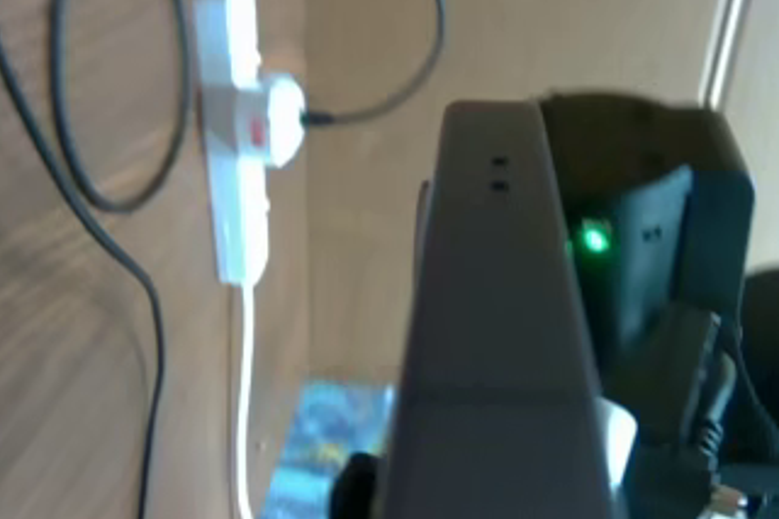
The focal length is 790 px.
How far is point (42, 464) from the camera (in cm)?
33.7
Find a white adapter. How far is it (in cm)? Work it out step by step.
Location: (249, 103)
Endpoints: (203, 136), (302, 127)
Apparent size = sqrt((302 - 203)**2 + (136 - 127)**2) = 99 px
Real size ~ 6.5 cm
Distance from the camera = focal length * real size / apparent size = 790 * 6.5 / 99 = 51.9 cm
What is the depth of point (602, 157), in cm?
20.6
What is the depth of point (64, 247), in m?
0.342
